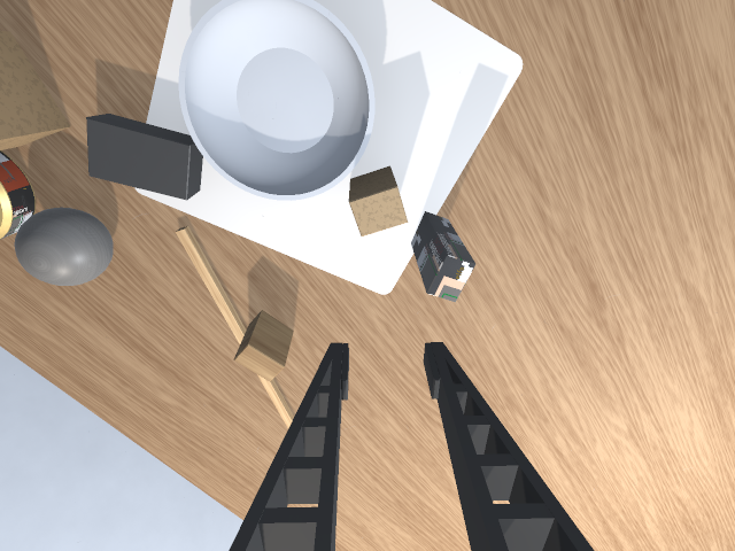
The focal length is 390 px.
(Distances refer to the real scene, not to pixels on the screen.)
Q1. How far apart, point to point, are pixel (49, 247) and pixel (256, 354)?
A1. 18 centimetres.

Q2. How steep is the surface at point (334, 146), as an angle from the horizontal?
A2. 35°.

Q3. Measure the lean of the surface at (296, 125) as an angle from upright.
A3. 90°.

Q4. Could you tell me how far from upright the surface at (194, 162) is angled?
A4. 1°.

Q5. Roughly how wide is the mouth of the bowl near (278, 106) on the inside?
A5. 13 centimetres.

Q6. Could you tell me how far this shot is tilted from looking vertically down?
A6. 27°.

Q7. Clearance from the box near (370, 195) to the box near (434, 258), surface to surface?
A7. 3 centimetres.

